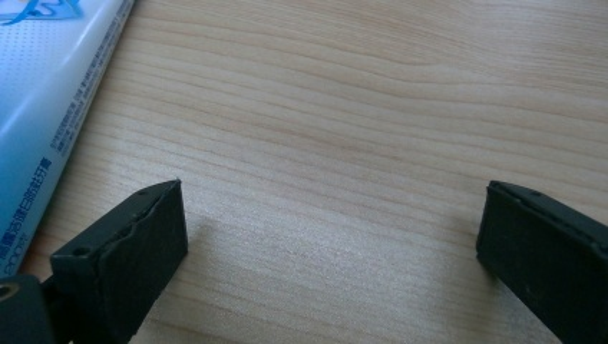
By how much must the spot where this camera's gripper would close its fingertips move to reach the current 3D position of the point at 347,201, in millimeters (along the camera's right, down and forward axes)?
(6, 3, -7)

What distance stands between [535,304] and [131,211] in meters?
0.091

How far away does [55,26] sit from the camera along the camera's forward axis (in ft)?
0.365

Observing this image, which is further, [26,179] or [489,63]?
[489,63]

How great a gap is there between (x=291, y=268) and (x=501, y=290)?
0.063 m

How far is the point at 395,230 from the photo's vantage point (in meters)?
0.101

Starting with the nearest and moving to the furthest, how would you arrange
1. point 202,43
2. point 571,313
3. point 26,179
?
1. point 571,313
2. point 26,179
3. point 202,43

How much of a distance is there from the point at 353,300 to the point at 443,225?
38 millimetres

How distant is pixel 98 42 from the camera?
12.2 centimetres

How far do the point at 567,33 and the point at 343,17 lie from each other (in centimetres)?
10.4

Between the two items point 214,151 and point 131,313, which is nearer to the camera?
point 131,313

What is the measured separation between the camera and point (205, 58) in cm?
13.6

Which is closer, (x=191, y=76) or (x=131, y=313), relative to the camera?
(x=131, y=313)

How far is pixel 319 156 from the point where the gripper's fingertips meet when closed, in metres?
0.012

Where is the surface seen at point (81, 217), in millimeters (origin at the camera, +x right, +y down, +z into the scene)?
(-74, 15, 102)

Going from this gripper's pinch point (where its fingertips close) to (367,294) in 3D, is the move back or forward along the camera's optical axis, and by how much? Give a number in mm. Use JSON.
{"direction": "back", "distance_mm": 21}

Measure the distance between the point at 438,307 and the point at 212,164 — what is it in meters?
0.086

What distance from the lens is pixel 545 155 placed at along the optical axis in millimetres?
114

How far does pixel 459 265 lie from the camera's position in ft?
0.314

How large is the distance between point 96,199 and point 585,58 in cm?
20.5

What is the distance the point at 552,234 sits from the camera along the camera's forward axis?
63 millimetres

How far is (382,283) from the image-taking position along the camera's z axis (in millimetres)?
93

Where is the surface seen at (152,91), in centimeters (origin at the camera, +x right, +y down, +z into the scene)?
(-6.2, -3.3, 12.7)

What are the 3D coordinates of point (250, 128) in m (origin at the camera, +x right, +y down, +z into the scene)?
(-0.020, -0.017, 0.119)

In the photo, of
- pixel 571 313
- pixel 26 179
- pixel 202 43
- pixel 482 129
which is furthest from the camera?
pixel 202 43

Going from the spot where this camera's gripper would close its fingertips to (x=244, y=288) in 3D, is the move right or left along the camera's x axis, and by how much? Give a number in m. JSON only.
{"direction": "left", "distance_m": 0.026}

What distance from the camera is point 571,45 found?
140 millimetres
